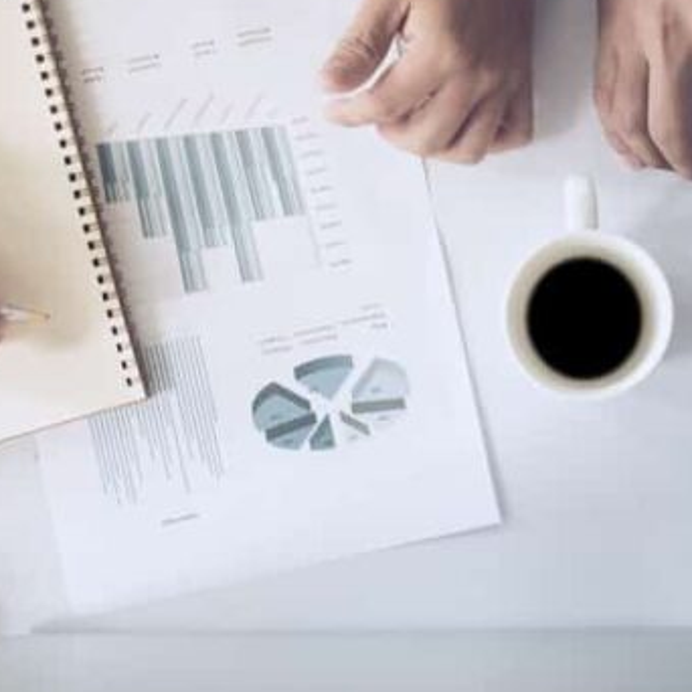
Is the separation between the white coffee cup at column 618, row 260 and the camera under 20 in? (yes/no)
no
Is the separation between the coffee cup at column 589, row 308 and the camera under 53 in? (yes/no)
yes
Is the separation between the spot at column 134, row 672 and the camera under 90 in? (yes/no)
yes
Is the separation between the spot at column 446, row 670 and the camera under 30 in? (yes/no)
no
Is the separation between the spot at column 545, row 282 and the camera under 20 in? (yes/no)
no
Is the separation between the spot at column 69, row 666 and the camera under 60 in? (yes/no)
yes
